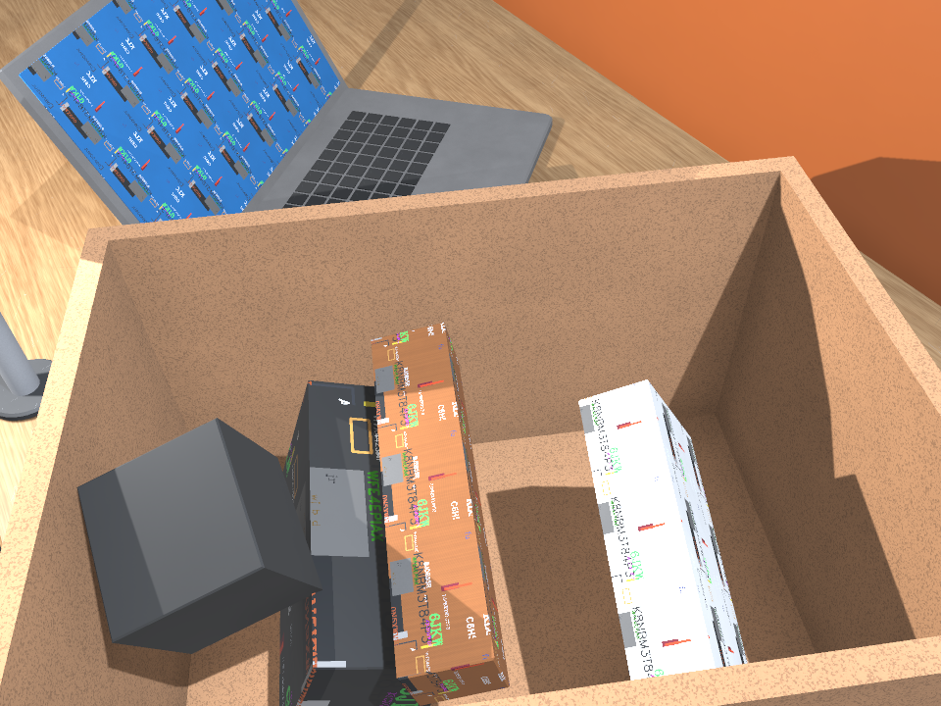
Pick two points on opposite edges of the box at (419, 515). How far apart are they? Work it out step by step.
Physical span: about 4.7 cm
Edges: (384, 521), (480, 506)
Span in the image = sqrt((480 - 384)^2 + (521 - 506)^2) = 97 px
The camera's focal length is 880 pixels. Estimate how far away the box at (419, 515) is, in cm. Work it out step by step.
Depth = focal length * physical span / span in the image = 880 * 4.7 / 97 = 42.6 cm
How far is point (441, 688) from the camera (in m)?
0.388
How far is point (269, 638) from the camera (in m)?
0.544
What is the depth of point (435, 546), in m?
0.408
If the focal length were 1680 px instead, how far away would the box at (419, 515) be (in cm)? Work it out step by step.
Depth = focal length * physical span / span in the image = 1680 * 4.7 / 97 = 81.4 cm
